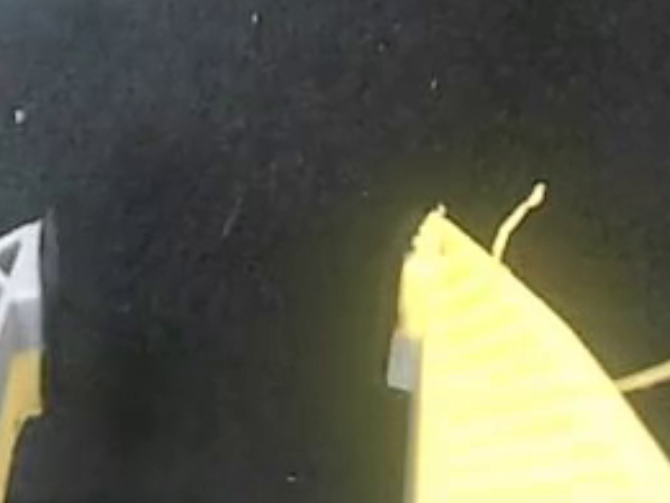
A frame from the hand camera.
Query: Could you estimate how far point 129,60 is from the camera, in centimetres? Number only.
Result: 14.6
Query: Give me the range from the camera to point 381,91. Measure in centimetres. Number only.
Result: 15.7
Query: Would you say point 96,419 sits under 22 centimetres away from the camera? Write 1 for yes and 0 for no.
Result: 1
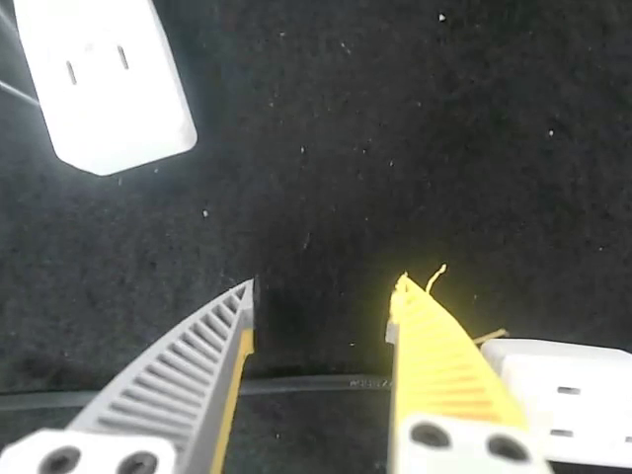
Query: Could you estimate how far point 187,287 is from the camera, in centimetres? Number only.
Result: 12.9
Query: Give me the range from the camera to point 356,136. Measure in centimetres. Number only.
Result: 13.1
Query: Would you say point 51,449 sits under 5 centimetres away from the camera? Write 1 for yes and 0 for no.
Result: 0
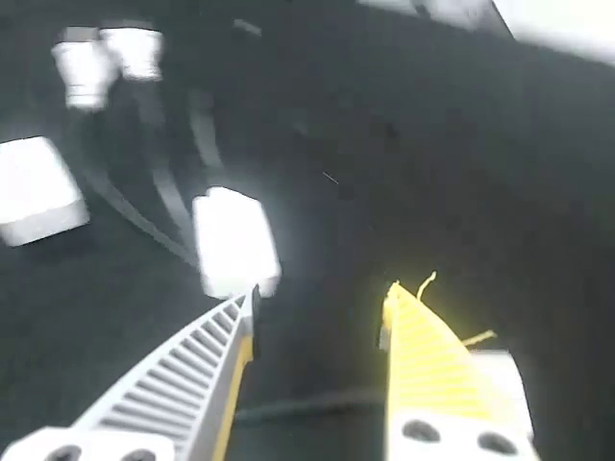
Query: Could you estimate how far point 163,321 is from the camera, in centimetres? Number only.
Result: 19.4
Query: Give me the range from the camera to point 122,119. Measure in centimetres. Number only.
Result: 25.3
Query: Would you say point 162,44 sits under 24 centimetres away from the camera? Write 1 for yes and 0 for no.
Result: 0
